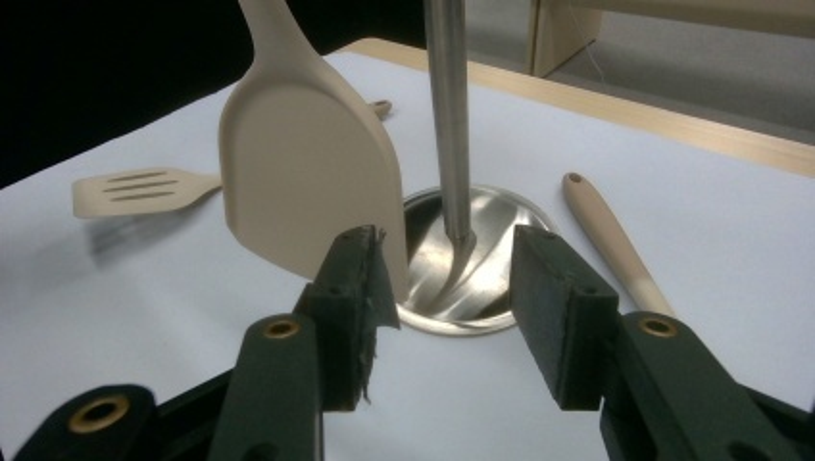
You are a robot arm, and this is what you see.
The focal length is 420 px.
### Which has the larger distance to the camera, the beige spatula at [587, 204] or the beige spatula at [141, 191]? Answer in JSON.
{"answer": "beige spatula at [141, 191]"}

